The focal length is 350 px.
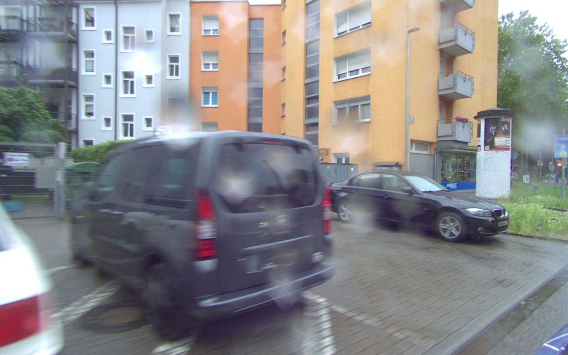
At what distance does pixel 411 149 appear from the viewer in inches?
773

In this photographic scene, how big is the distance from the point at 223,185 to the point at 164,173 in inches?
29.3

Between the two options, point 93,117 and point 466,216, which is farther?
point 93,117

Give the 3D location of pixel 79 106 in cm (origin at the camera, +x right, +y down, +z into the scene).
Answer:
(-1570, -525, 2637)

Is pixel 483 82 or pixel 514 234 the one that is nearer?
pixel 514 234

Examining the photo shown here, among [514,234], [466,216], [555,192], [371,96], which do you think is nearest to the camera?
[466,216]

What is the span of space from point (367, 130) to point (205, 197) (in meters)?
19.5

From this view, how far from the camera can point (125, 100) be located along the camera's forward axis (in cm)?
2627

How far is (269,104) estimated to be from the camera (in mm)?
28347

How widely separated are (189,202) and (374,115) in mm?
19331

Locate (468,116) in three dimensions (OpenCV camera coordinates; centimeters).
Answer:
(1122, -360, 2183)

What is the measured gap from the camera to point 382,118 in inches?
802

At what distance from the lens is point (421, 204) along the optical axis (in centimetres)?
800

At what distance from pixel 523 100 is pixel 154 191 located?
1684 inches

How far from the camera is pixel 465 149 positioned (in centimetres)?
2259

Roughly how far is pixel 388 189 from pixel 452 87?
14.0 m

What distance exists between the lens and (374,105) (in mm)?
20769

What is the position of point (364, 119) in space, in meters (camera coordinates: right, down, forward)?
(4.90, -3.41, 21.62)

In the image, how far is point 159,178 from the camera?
3.20 m

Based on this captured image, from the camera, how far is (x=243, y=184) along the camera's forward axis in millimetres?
2872

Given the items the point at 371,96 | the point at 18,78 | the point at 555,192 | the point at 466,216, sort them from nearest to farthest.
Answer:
1. the point at 466,216
2. the point at 555,192
3. the point at 371,96
4. the point at 18,78

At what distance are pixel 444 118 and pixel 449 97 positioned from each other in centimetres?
132

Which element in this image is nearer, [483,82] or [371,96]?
[371,96]
